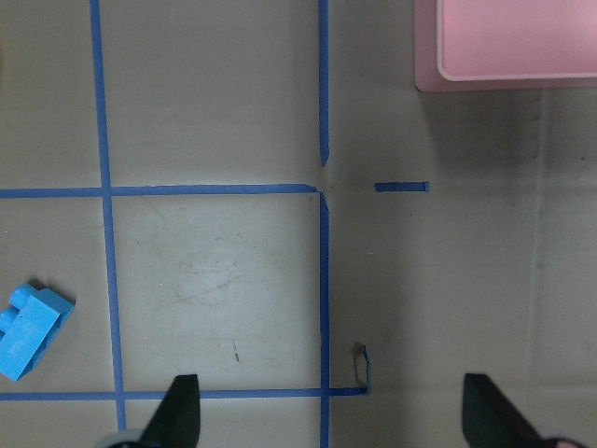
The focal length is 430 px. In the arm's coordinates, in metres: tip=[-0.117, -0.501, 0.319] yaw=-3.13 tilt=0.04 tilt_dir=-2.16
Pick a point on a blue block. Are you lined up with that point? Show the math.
Blue block: at (30, 324)
Where the gripper would land: (308, 253)
Error right in the image: about -0.299 m
Error up in the image: about -0.065 m
Image right, in the arm's axes = (cos(yaw), sin(yaw)) = (cos(-3.13), sin(-3.13)) = (-1.000, -0.012)
Image up, in the arm's axes = (-sin(yaw), cos(yaw)) = (0.012, -1.000)
Move = error right * image right + error up * image up = -0.299 * (-1.000, -0.012) + (-0.065) * (0.012, -1.000) = (0.298, 0.069) m
Target = tip + move = (-0.117, -0.501) + (0.298, 0.069) = (0.181, -0.432) m
Length of the move = sqrt(0.298^2 + 0.069^2) = 0.306 m
Lined up (within 0.02 m)? 0.306 >= 0.02, so no
